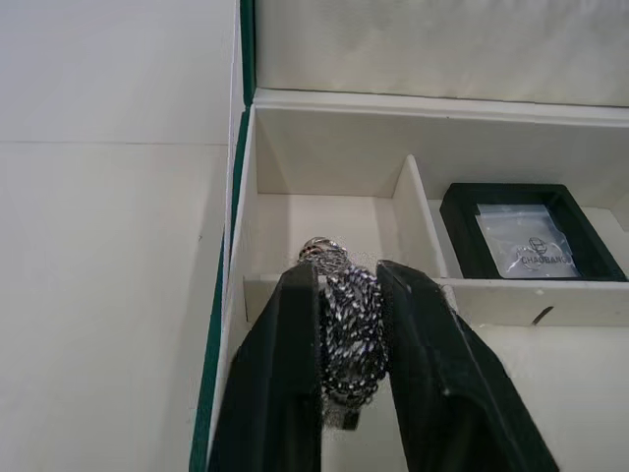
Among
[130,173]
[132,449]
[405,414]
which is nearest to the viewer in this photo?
[405,414]

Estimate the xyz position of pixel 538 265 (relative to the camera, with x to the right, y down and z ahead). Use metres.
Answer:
(0.114, 0.014, 0.194)

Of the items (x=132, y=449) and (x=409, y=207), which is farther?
(x=409, y=207)

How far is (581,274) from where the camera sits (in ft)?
0.62

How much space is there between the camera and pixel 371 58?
0.623ft

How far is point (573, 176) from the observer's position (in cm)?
21.1

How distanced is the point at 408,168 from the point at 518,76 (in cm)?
7.5

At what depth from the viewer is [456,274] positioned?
0.639ft

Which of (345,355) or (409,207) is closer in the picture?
(345,355)

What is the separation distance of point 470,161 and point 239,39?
0.13 metres

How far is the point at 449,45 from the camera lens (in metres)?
0.19

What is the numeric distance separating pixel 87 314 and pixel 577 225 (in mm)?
246

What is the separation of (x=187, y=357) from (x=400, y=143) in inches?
5.56

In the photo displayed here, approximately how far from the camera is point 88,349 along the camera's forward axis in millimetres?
168

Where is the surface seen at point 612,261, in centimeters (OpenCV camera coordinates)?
(14.4, 1.2, 18.4)

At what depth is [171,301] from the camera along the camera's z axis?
7.30 inches

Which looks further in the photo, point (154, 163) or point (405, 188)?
point (154, 163)

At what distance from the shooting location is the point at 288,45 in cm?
18.5

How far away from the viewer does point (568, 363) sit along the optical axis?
0.17 meters

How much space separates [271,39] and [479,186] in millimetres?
131

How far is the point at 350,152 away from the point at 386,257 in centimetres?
5.6

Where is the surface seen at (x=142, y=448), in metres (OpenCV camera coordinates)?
(-0.063, 0.079, 0.144)

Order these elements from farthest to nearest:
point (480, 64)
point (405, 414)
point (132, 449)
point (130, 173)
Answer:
point (130, 173) > point (480, 64) > point (132, 449) > point (405, 414)
